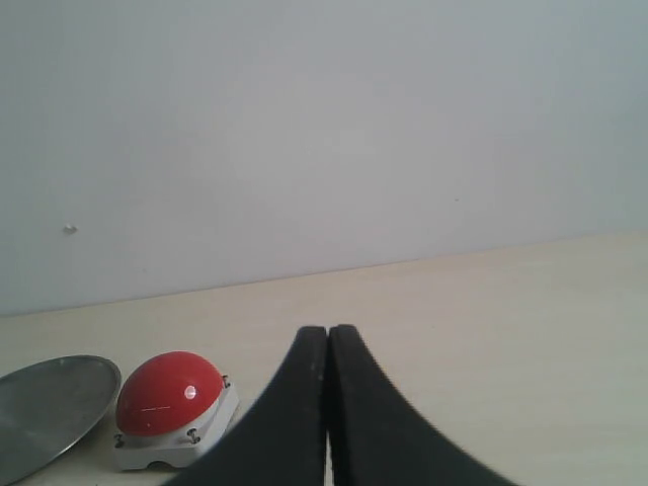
Where along the depth axis is pixel x=489, y=214, counting from the camera? Round it.
about 65 centimeters
What's the range from the camera to pixel x=277, y=173? Round it.
about 65 centimeters
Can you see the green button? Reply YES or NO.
NO
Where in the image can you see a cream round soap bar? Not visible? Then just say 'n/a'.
n/a
What distance is the red button from the camera at? Round it. Not visible? Then just say 'n/a'.
about 41 centimeters
